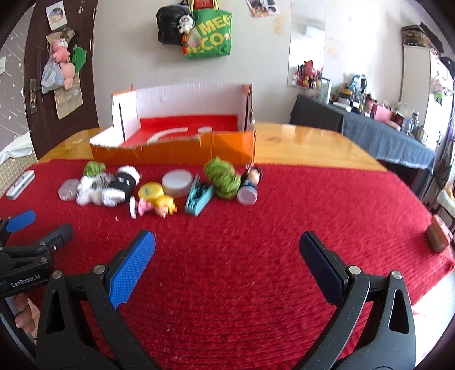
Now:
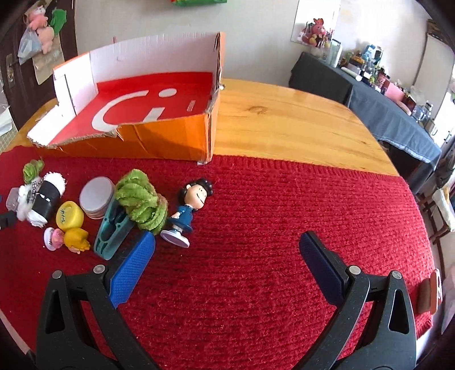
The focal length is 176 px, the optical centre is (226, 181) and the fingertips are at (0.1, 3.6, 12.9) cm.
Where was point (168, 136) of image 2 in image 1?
[231, 145]
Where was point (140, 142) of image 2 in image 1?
[211, 148]
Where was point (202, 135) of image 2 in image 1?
[251, 145]
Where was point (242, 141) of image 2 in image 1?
[269, 157]
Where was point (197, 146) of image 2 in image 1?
[247, 153]
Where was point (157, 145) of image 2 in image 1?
[221, 151]
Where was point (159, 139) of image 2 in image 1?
[225, 146]
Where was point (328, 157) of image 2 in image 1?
[331, 163]
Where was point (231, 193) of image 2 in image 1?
[271, 180]
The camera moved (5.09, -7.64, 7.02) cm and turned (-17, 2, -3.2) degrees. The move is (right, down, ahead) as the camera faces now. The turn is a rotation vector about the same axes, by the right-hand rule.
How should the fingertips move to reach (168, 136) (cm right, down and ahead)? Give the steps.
Match in image 1: (231, 145)
Lens distortion: small
Corrected for the turn = (231, 145) rotated by (17, -2, 3.2) degrees = (229, 85)
Disparity in x = 229 - 168 = 61 px
Pixels from centre = 229 - 226 = 3 px
Depth = (focal length · move right - pixels from centre · move ahead) / disparity = (176 · 5.09 - 3 · 7.02) / 61 = (895.84 - 21.06) / 61 = 874.78 / 61 = 14.3 cm
Right of the camera ≈ -5.0 cm
Down from the camera ≈ -3.9 cm
From the fingertips = (right, down, depth) - fingertips = (-5.0, -3.9, 14.3) - (0.1, 3.6, 12.9) = (-5.1, -7.5, 1.4) cm
Is that point where the fingertips would close? no
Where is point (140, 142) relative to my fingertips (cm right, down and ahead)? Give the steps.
Match in image 1: (211, 148)
Lens distortion: too large to triangulate
Depth ≈ 13.6 cm
Right of the camera ≈ -7.3 cm
Down from the camera ≈ -3.4 cm
From the fingertips = (right, down, depth) - fingertips = (-7.3, -3.4, 13.6) - (0.1, 3.6, 12.9) = (-7.4, -7.0, 0.7) cm
Is that point where the fingertips would close? no
